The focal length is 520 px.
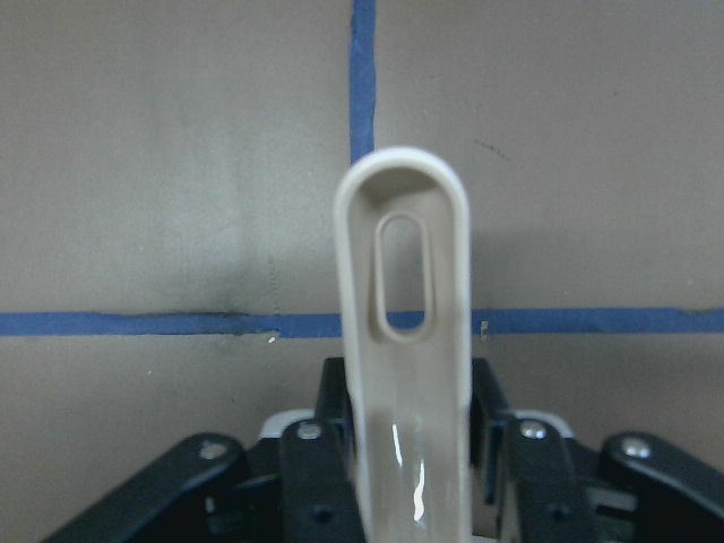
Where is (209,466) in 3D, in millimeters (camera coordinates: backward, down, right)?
(-94, 36, -28)

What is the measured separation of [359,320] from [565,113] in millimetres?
131

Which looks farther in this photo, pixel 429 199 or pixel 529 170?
pixel 529 170

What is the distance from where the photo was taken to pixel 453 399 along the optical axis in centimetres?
13.8

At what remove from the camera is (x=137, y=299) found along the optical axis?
218 millimetres

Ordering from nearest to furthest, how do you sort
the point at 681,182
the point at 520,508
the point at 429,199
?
the point at 520,508
the point at 429,199
the point at 681,182

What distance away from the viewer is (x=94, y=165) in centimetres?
22.0

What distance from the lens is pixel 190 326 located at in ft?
0.707

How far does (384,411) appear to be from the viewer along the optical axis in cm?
14.6

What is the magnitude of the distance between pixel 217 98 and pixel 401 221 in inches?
3.61

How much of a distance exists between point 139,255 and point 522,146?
0.162 meters

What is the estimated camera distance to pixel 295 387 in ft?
0.696

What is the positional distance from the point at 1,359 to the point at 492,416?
0.210 metres

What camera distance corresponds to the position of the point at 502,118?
208 millimetres

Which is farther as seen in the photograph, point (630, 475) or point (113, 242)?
point (113, 242)

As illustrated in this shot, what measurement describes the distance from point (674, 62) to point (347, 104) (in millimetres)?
129

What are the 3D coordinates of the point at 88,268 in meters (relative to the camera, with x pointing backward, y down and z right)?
(-0.219, 0.000, -0.117)

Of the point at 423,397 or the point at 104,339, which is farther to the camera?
the point at 104,339

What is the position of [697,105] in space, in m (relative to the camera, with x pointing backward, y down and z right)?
(-0.203, -0.064, 0.129)

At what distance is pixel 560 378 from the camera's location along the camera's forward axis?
20.5 centimetres

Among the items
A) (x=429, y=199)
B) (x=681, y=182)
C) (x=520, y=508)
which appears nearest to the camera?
(x=520, y=508)

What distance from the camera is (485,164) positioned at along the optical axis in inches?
8.20

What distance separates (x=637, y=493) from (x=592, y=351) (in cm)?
11.4
